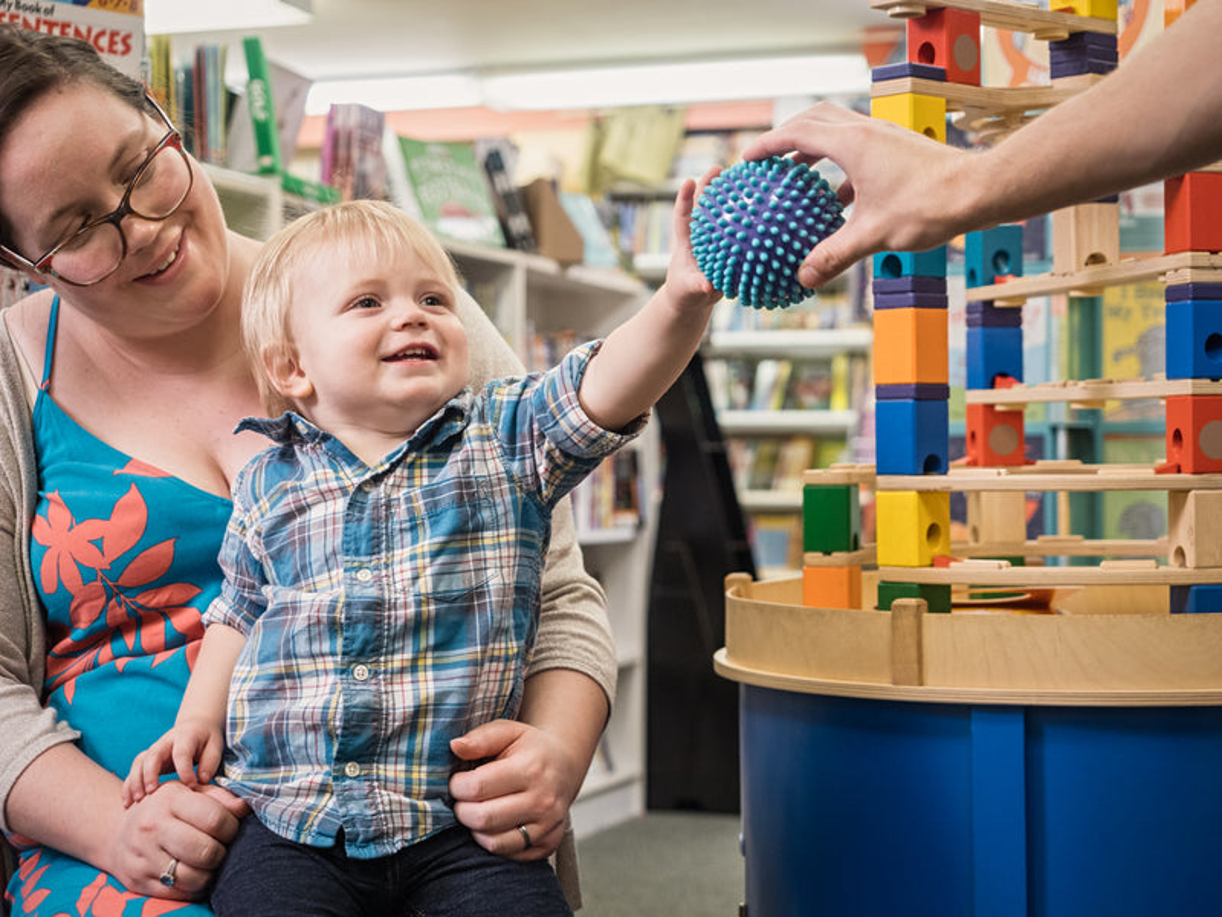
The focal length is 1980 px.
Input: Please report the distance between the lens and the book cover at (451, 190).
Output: 330.4 cm
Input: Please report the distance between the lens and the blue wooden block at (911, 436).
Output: 169.8 cm
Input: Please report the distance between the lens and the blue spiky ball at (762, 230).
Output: 140.1 cm
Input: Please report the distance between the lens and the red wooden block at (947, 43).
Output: 173.6 cm
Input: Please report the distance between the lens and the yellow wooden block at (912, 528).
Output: 169.9 cm
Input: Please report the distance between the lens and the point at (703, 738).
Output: 364.7 cm
